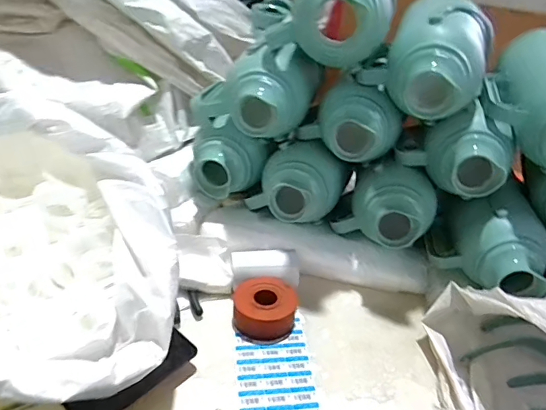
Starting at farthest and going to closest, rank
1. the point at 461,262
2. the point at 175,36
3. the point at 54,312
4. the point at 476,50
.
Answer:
1. the point at 175,36
2. the point at 461,262
3. the point at 476,50
4. the point at 54,312

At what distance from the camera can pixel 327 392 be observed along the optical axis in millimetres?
604

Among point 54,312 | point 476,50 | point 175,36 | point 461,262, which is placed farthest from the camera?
point 175,36

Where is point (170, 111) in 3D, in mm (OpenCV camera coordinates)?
(-207, -189, 960)

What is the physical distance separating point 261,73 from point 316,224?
287 mm

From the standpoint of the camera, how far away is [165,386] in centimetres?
59.9

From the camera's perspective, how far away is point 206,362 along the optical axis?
2.096 feet

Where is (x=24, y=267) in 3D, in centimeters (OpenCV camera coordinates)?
(-29.9, 7.7, 56.8)

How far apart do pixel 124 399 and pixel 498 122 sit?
0.69 m

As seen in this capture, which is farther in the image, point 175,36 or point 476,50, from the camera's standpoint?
point 175,36

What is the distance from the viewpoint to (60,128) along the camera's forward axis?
591 mm

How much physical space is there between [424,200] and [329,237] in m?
0.19

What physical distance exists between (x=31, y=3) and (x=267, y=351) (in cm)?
79.8

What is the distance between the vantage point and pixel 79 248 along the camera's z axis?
0.60 meters

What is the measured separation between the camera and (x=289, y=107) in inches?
29.46

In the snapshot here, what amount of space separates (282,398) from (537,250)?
455 millimetres

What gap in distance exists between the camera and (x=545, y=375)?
599 mm

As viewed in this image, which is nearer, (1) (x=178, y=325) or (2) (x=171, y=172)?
(1) (x=178, y=325)

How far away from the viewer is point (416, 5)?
0.90 m

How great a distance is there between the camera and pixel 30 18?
3.103 feet

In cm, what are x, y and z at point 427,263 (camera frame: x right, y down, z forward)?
(27.9, 10.6, 78.6)

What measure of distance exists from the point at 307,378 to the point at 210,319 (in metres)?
0.18

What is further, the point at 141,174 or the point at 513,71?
the point at 513,71
